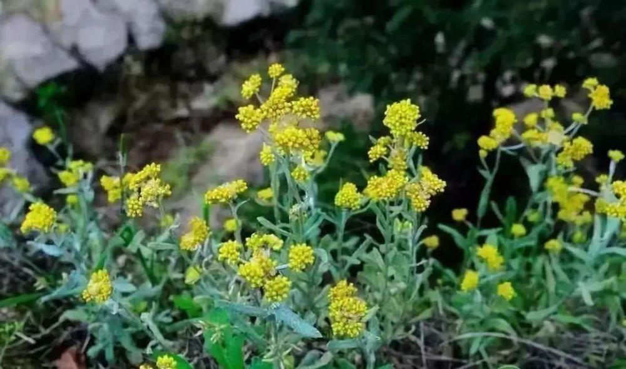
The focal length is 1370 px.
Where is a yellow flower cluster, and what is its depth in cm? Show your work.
Location: (346, 311)
Opposite edges: (341, 281), (350, 338)
Size in pixels = sqrt((350 - 341)**2 + (338 - 281)**2) = 58 px
Actual size ~ 3.7 cm
Depth = focal length * actual size / size in pixels = 1370 * 3.7 / 58 = 87.4 cm
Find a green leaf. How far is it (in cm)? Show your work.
Location: (295, 322)
Opposite edges: (275, 309), (320, 338)
Size in pixels = sqrt((320 - 275)**2 + (338 - 309)**2) = 54 px
Actual size ~ 3.4 cm
Depth = focal length * actual size / size in pixels = 1370 * 3.4 / 54 = 86.3 cm
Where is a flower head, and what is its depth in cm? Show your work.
Location: (225, 192)
Opposite edges: (205, 200), (246, 184)
Size in pixels = sqrt((246 - 205)**2 + (200 - 184)**2) = 44 px
Actual size ~ 2.9 cm
Depth = focal length * actual size / size in pixels = 1370 * 2.9 / 44 = 90.3 cm
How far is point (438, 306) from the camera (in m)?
1.076
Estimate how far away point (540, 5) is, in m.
1.201
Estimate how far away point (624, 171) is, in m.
1.263
